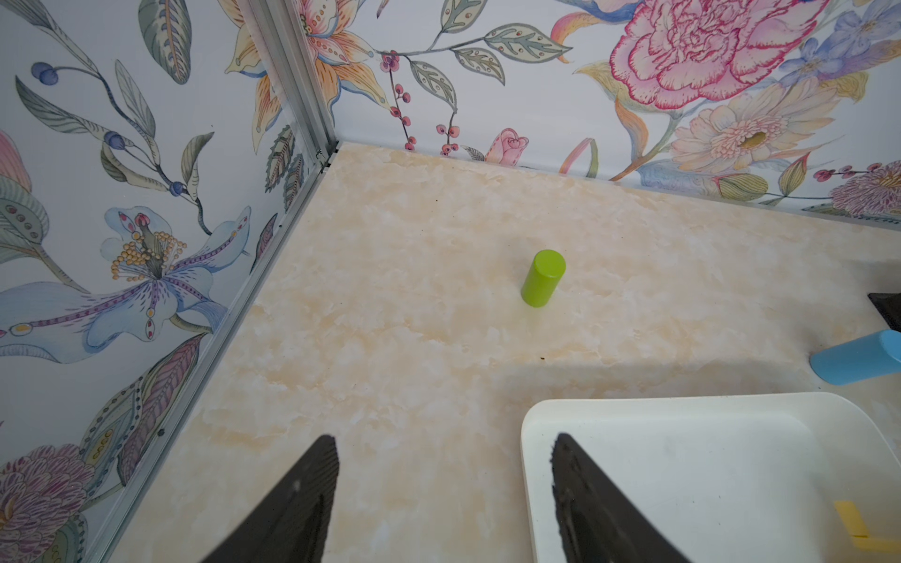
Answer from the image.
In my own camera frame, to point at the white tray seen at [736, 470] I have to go down.
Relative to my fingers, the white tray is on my right.
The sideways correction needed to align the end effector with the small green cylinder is 9.3 cm right.
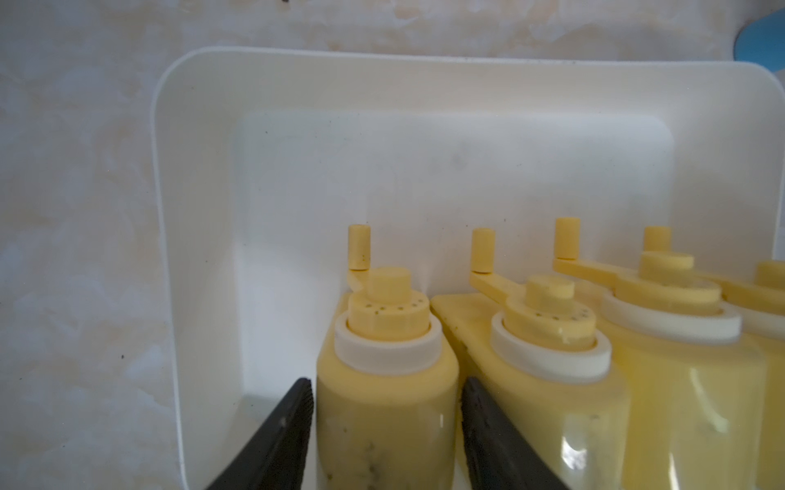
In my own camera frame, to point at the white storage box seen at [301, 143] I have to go up.
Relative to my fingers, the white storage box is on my left.
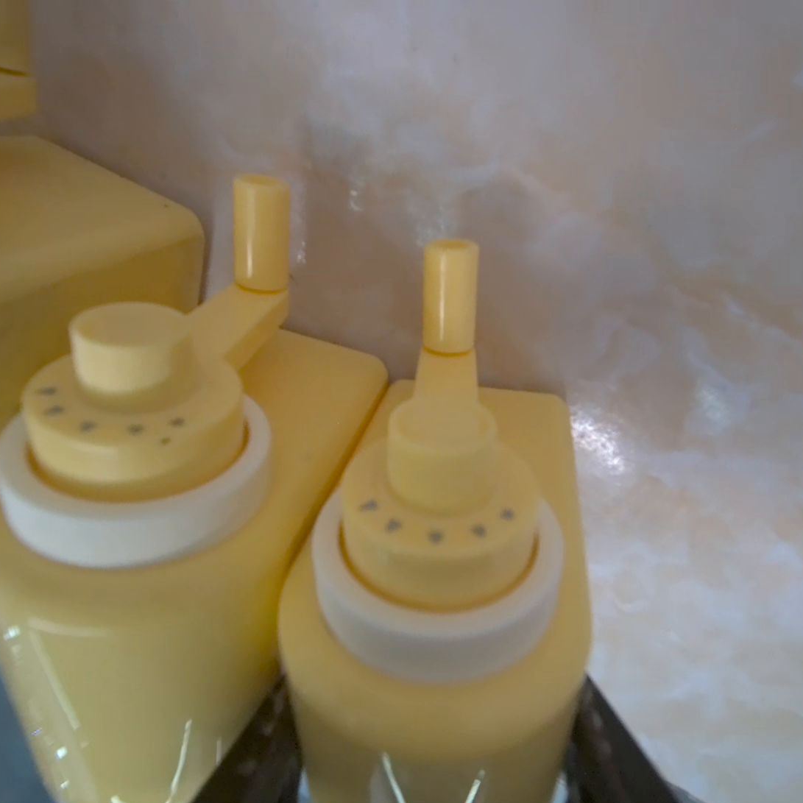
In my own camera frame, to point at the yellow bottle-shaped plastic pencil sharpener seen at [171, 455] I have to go up.
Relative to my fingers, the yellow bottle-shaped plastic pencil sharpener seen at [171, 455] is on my left.
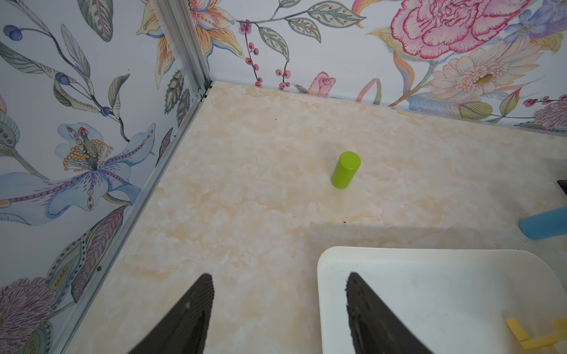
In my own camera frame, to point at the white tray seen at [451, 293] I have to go down.
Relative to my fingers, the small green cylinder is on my right.
